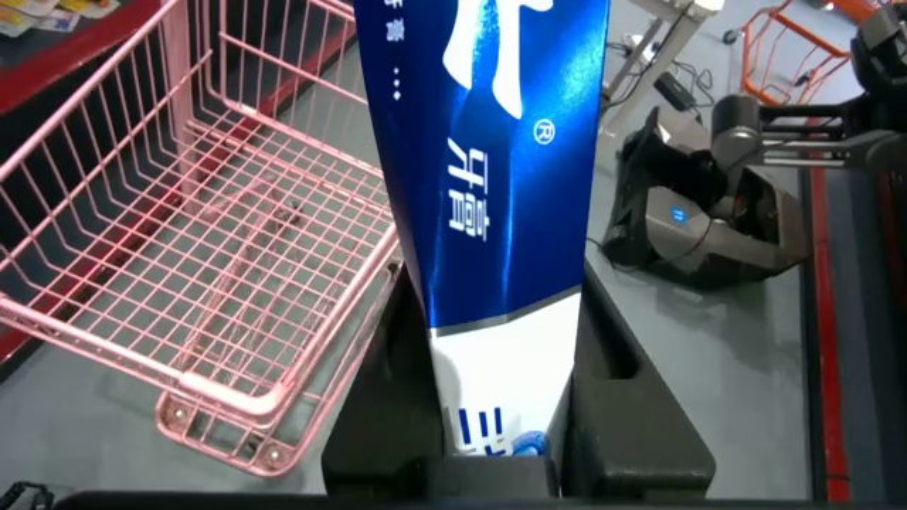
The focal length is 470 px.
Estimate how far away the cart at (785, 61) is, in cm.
239.8
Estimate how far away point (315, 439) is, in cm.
103.2
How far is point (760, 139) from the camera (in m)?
1.206
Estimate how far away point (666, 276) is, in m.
1.508
